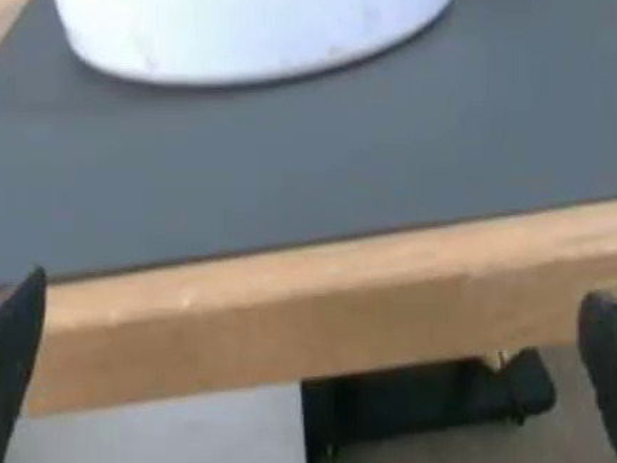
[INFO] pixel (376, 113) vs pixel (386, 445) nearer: pixel (376, 113)
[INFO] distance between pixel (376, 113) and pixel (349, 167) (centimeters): 3.5
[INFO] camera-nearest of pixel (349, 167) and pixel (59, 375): pixel (59, 375)
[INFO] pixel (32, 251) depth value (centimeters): 21.0
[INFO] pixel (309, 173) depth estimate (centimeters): 23.4
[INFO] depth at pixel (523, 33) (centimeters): 30.2
